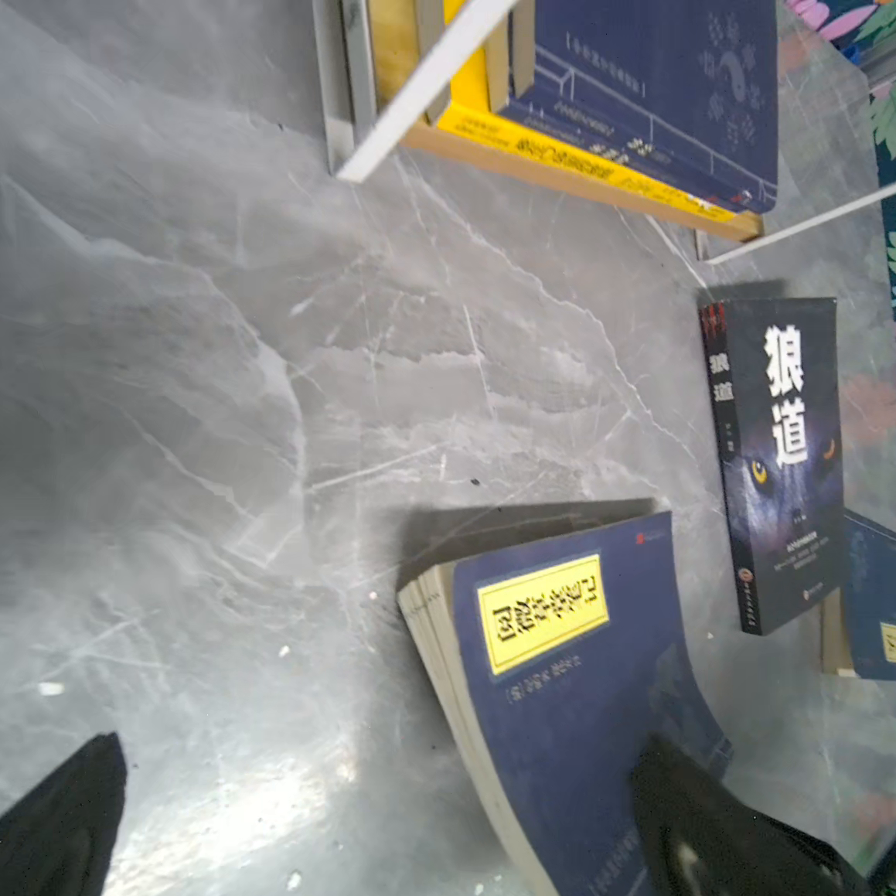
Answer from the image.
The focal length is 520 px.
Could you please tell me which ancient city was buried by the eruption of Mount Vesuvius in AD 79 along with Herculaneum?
Pompeii
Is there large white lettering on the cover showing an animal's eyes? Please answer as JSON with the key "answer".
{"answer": "yes"}
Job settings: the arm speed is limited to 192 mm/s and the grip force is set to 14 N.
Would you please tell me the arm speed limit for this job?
The arm speed is limited to 192 mm/s.
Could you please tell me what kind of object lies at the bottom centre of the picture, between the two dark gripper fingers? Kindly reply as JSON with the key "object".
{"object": "book"}
teleop check: sideways distance from claw to the black wolf-eye book near (781, 458)?
right: 11.5 inches
20 inches forward along the gripper axis — would that still leave it short of the black wolf-eye book near (781, 458)? Return a boolean.
false
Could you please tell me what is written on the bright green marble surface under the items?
The marble-patterned surface is actually grey, not green, and I see no writing on it.
